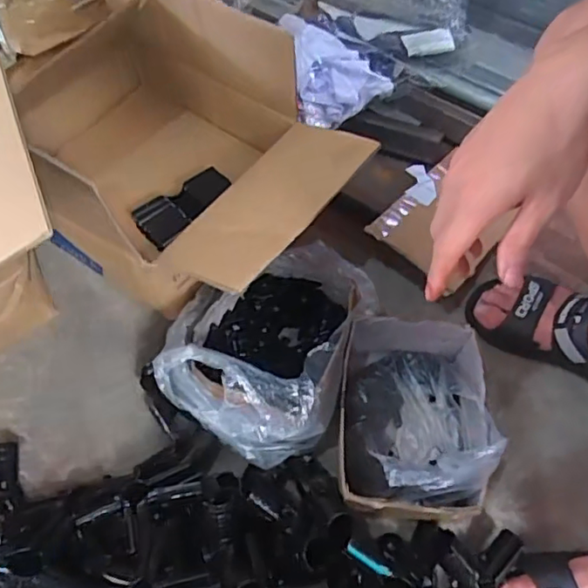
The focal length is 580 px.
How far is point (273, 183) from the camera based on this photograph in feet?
2.199

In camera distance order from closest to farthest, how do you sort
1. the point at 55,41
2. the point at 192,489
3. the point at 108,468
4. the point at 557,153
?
1. the point at 557,153
2. the point at 192,489
3. the point at 108,468
4. the point at 55,41

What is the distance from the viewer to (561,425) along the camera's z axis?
70.2 centimetres

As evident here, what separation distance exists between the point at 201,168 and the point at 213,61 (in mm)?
149

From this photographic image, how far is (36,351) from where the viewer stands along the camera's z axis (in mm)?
751

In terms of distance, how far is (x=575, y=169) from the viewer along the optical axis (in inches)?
14.21

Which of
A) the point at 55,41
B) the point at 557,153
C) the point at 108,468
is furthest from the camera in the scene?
the point at 55,41

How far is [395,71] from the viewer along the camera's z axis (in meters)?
0.873

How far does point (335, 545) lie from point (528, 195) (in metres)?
0.358

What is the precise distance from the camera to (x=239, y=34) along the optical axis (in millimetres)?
669

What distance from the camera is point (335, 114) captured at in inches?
32.67

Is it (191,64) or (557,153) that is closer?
(557,153)

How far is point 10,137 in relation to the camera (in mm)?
501

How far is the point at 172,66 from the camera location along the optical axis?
815 millimetres

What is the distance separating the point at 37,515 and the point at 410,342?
46.3cm

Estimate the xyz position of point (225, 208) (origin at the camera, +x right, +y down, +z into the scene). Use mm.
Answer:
(-79, -98, 665)

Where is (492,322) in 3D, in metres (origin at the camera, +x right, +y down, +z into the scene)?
(0.250, 0.036, 0.732)

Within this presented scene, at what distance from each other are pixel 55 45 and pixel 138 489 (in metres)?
0.582

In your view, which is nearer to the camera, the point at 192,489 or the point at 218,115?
the point at 192,489

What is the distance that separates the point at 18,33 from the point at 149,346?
43.0cm

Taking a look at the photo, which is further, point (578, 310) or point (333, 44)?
point (333, 44)

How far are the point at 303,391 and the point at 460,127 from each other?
0.520 metres

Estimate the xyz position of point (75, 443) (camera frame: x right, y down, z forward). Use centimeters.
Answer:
(-26.0, 17.8, 69.0)
